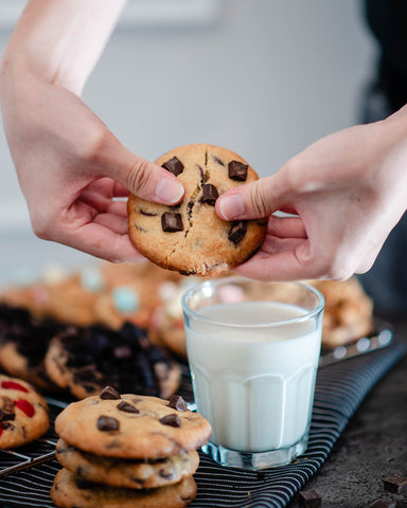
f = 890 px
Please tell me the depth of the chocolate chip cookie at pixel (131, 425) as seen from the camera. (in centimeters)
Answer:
42.8 centimeters
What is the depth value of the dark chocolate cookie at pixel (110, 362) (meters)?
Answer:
0.558 meters
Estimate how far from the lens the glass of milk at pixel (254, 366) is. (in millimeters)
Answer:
484 millimeters
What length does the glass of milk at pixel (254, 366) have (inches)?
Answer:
4.2 inches
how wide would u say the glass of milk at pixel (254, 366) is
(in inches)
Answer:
2.8 inches
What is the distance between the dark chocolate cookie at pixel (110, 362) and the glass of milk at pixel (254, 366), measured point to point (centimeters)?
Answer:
11.4 centimeters
